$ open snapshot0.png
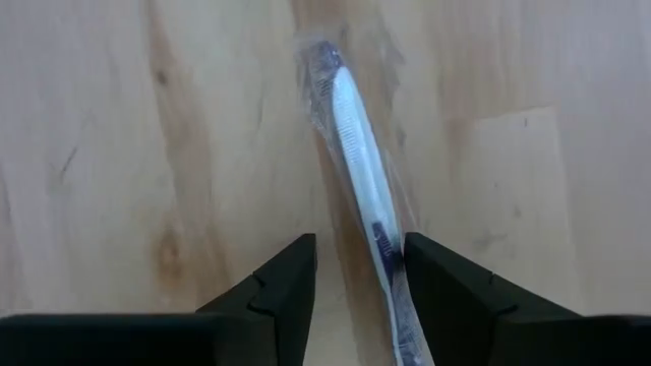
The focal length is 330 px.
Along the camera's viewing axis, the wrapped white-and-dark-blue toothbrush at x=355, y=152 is 10 centimetres out.
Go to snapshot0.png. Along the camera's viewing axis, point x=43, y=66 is 10 centimetres out.
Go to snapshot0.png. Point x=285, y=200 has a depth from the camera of 11 centimetres.
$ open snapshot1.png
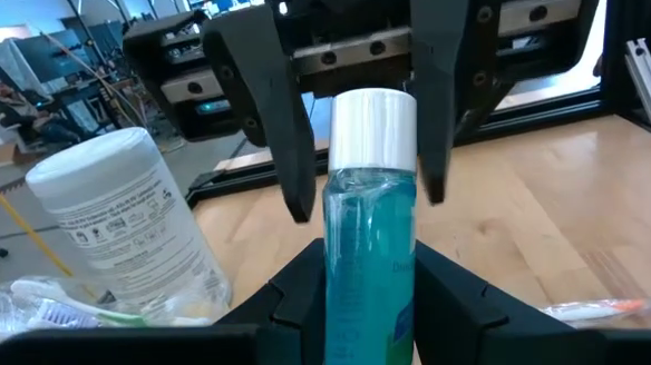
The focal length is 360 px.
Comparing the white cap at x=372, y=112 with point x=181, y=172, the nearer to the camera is the white cap at x=372, y=112.
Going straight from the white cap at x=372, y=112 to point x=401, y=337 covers 5 centimetres.
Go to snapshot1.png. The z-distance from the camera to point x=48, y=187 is 29 centimetres.
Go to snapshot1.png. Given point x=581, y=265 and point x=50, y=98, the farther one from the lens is point x=50, y=98.
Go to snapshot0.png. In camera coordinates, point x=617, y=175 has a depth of 13 centimetres.
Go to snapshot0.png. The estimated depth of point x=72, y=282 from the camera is 10 centimetres.
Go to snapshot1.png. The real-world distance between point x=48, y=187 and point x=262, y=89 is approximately 27 centimetres.
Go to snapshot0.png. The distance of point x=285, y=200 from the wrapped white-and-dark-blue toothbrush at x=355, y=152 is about 3 centimetres.
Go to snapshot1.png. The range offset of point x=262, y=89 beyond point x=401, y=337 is 4 centimetres.
